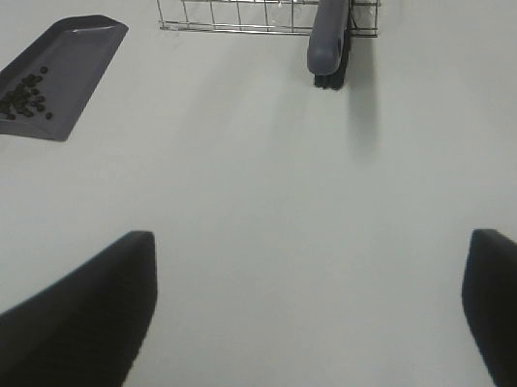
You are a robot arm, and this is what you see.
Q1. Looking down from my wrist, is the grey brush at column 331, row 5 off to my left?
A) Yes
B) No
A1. B

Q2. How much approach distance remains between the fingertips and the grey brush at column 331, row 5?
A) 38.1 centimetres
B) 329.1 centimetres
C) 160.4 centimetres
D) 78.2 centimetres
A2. A

